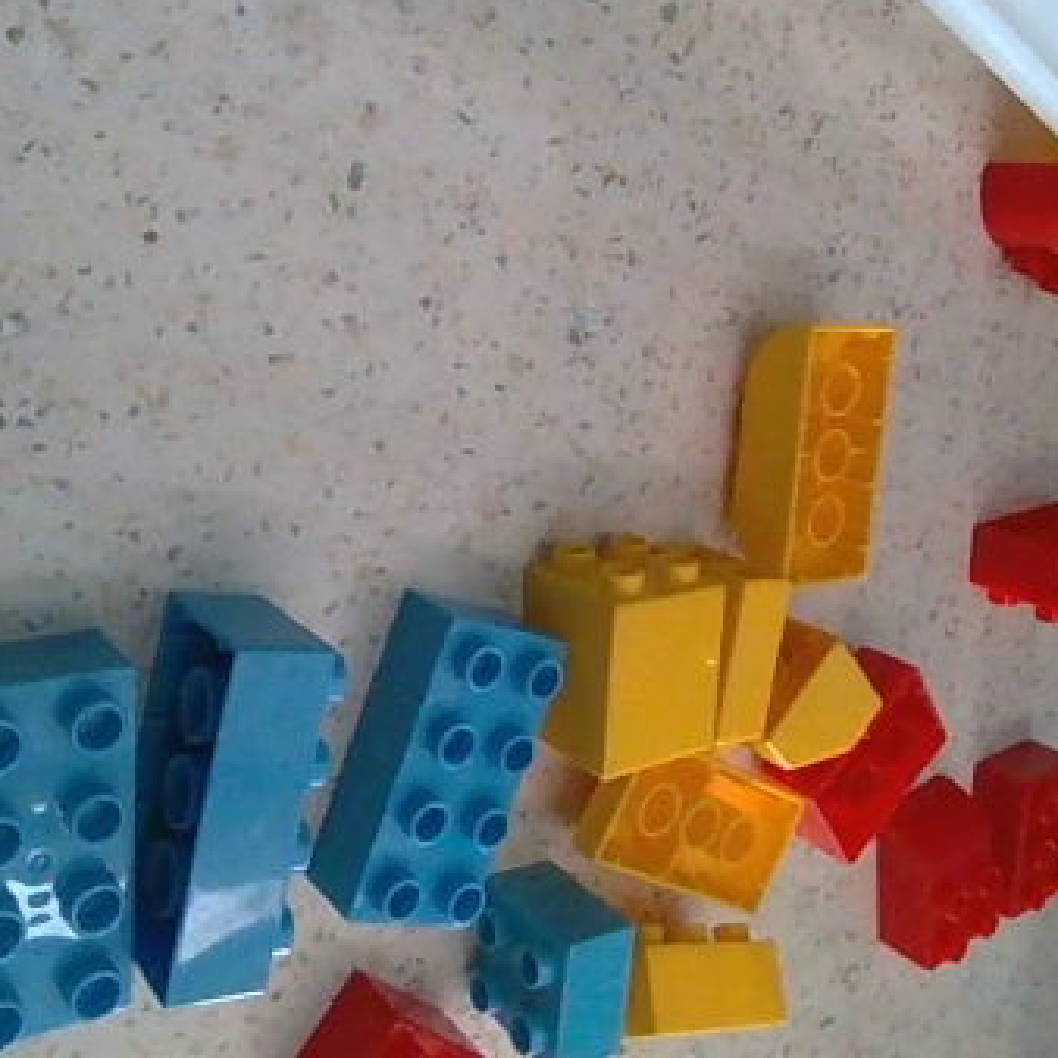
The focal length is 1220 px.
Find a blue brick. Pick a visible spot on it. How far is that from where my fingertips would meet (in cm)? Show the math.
Where the fingertips would meet: at (536, 852), depth ≈ 9.3 cm
Blue brick: at (245, 687), depth ≈ 20.1 cm
Forward = object depth − fingertip depth = 20.1 − 9.3 = 10.8 cm
Right of the fingertips ≈ -4.6 cm
Down from the fingertips ≈ 1.2 cm
Straight-line distance = √(forward² + right² + down²) = √(10.8² + (-4.6)² + 1.2²) = 11.8 cm
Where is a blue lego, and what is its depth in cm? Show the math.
Location: (439, 752)
Opposite edges: (383, 920), (492, 610)
Apparent span = √((492 − 383)² + (920 − 610)²) = 329 px
True span ≈ 6.3 cm
Distance = focal length × true span / apparent span = 1220 × 6.3 / 329 = 23.4 cm
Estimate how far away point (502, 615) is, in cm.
26.6
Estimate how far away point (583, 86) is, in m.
0.26
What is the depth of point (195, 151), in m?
0.21
